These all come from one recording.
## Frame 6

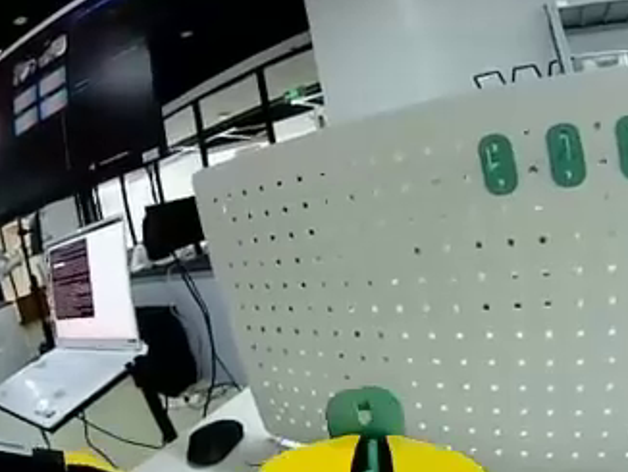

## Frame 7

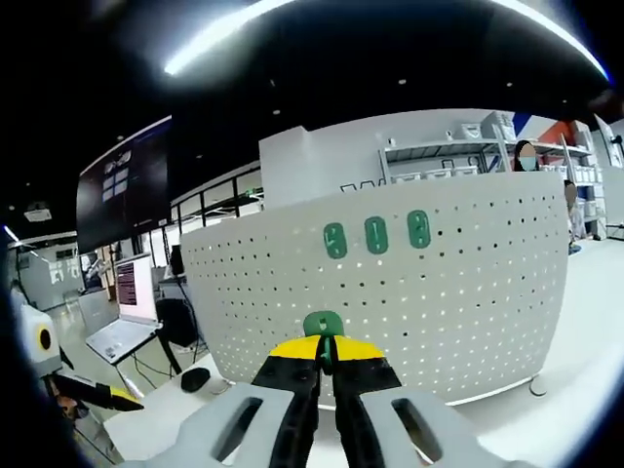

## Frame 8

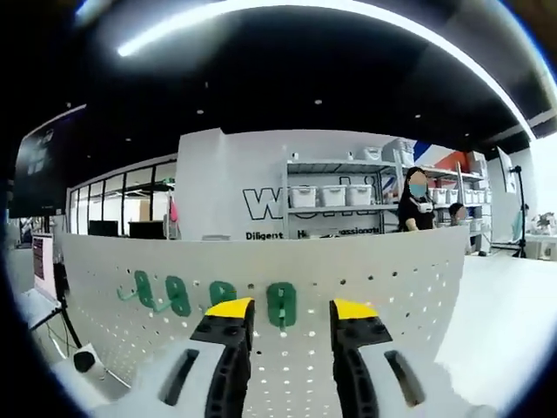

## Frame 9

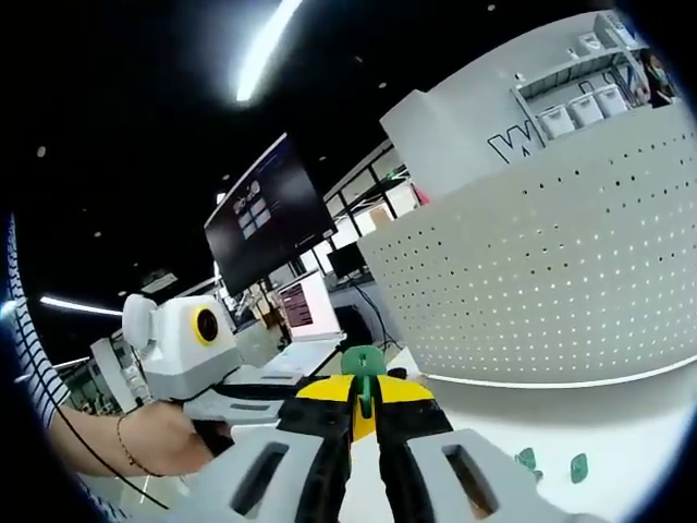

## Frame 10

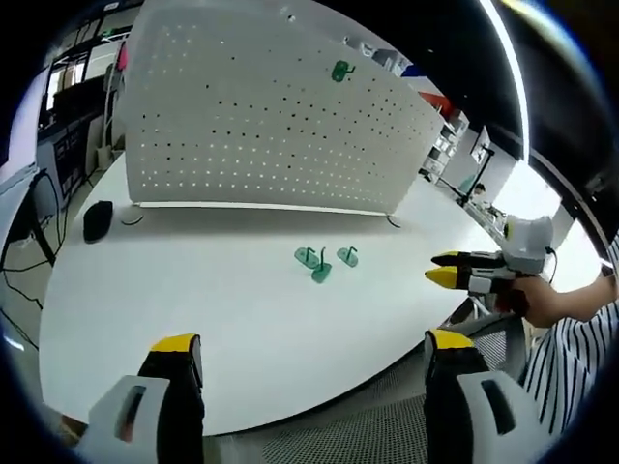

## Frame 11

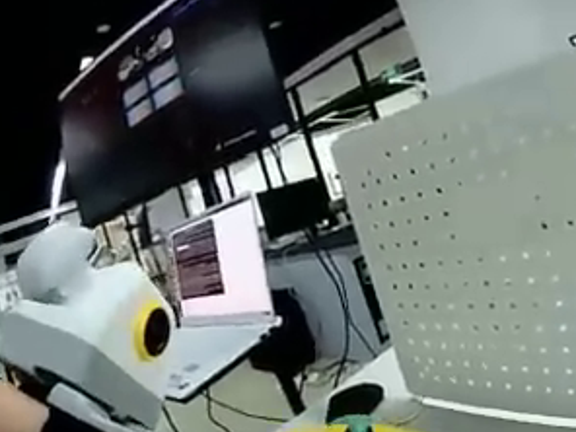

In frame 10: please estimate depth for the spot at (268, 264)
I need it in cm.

It's 32.2cm away.

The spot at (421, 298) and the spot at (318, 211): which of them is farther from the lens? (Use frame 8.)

the spot at (318, 211)

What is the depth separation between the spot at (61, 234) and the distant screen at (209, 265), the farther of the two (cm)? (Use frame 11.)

Roughly 71.8cm.

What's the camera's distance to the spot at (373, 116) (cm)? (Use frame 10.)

36.2cm.

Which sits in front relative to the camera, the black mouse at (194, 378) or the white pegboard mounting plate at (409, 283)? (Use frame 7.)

Closer: the white pegboard mounting plate

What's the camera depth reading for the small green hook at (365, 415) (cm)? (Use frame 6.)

11.8cm or so.

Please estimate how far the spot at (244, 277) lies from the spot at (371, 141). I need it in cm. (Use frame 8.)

Around 317.5cm.

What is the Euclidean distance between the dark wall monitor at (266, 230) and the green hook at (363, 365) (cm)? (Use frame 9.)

~67.8cm

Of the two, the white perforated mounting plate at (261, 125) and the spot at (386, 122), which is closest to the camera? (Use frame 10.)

The white perforated mounting plate at (261, 125) is closer to the camera.

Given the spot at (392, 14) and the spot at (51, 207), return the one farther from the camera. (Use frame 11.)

It would be the spot at (51, 207).

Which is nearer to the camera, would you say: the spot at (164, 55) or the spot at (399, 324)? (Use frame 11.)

The spot at (399, 324), I think.

